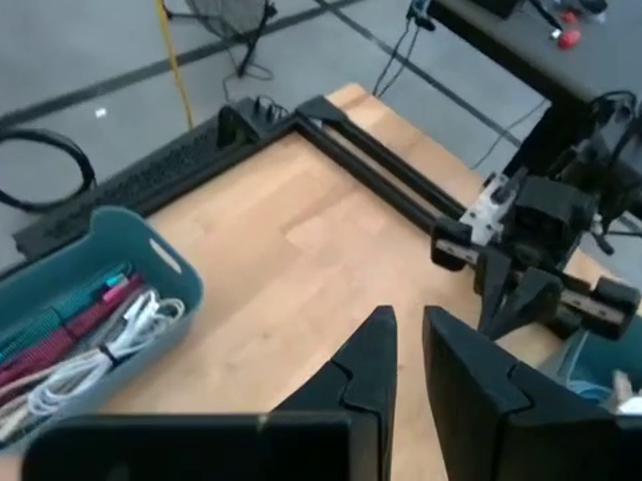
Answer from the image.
Query: Which one's further back, the surface at (x=511, y=39) or the surface at (x=563, y=290)?
Result: The surface at (x=511, y=39)
Query: i need the depth for the surface at (x=629, y=187)
Result: 34.0 centimetres
Query: The surface at (x=99, y=63) — depth?
Result: 188.5 centimetres
Query: How big is the depth gap between the surface at (x=413, y=88) and the surface at (x=566, y=130)?
Result: 161.4 centimetres
Query: Estimate how far from the lens the surface at (x=495, y=159) is.
Result: 217.1 centimetres
